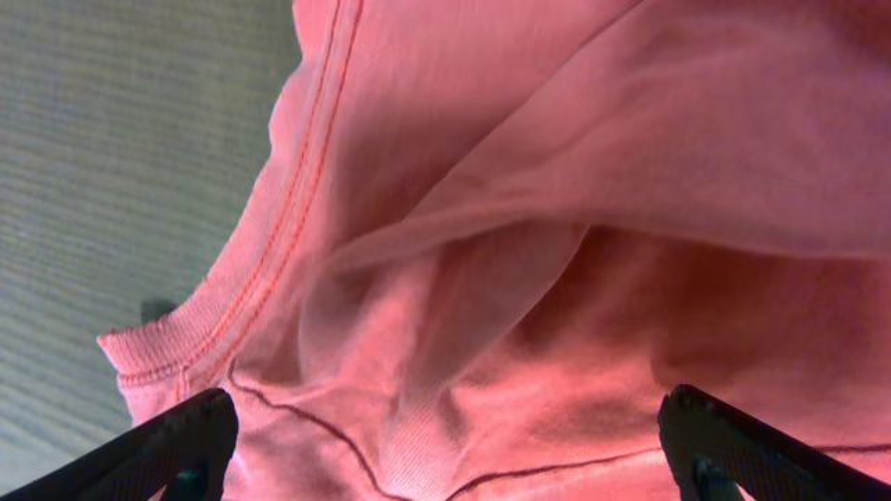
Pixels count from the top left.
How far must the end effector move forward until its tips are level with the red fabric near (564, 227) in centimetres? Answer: The approach depth from the fingertips to the red fabric near (564, 227) is about 2.5 cm.
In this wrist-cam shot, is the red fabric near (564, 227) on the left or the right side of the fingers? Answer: Measured against the claw, the red fabric near (564, 227) lies right.
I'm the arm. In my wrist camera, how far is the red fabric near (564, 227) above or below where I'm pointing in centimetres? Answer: The TCP, moving up or down in the tool frame to center on the red fabric near (564, 227), needs to go 3.1 cm up.
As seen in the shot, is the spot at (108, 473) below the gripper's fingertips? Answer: Yes.
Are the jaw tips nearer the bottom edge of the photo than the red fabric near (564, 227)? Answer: Yes.
